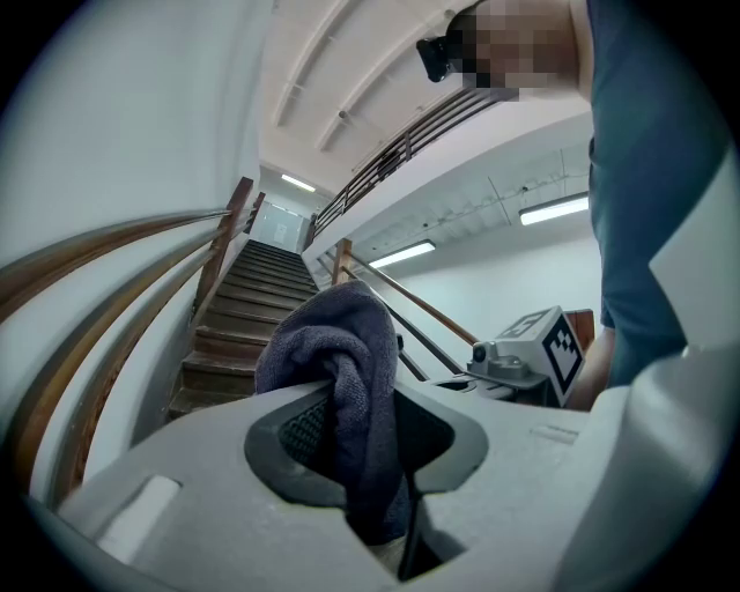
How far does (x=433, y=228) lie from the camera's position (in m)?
2.13

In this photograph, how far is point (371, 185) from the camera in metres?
2.33

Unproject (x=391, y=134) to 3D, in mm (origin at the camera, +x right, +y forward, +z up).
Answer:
(596, 3670, 4236)

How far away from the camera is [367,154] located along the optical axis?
435.0 cm

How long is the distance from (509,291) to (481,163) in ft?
4.37

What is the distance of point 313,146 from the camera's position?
4171 mm

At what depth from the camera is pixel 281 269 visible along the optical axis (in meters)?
2.46

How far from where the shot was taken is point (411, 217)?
2.00 m

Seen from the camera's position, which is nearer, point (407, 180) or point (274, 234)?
point (407, 180)

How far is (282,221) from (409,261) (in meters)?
4.46

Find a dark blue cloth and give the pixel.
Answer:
(348,360)

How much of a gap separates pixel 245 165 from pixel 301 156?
3.74 meters

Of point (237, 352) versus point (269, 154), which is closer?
point (237, 352)

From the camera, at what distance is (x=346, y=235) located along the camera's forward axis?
216.1cm

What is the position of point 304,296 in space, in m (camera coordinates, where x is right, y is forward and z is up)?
(-0.773, 2.025, -0.035)

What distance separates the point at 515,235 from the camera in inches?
64.07

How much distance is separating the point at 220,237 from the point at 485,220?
285.9 cm

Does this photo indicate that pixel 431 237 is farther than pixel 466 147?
Yes
